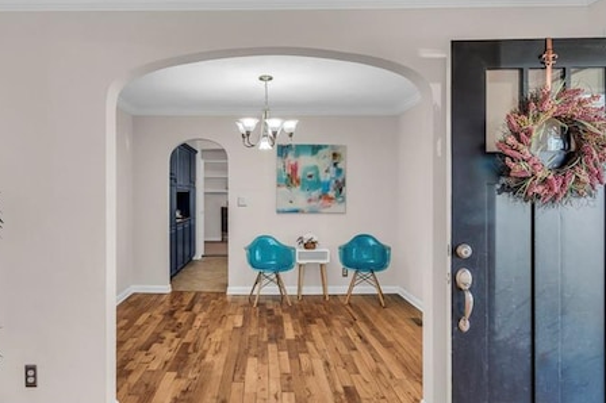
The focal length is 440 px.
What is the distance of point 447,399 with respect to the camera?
99.9 inches

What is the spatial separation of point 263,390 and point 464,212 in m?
1.72

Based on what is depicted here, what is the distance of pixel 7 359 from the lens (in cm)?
228

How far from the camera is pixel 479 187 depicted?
2.30 metres

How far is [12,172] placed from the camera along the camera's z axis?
7.53 ft

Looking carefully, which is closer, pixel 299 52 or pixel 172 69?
pixel 299 52

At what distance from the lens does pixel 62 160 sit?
2327mm

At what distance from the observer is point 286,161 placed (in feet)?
18.4

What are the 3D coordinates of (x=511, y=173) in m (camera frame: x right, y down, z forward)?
(0.98, -0.13, 2.22)

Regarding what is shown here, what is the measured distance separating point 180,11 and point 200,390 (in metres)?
2.37

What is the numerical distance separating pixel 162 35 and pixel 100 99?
50 centimetres

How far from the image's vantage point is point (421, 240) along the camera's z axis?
16.6 ft

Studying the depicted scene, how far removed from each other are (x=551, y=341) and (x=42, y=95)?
298 centimetres

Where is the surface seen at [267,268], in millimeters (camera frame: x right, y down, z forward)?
(-425, 765, 4972)

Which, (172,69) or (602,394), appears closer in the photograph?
(602,394)

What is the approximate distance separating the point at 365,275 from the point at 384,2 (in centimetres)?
387

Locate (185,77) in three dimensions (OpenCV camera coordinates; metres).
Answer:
(-1.11, -1.17, 4.03)

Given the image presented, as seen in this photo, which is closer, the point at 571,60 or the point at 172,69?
the point at 571,60

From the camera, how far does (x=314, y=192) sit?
18.6 feet

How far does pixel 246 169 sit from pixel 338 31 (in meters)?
3.29

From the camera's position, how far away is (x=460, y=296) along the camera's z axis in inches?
90.0
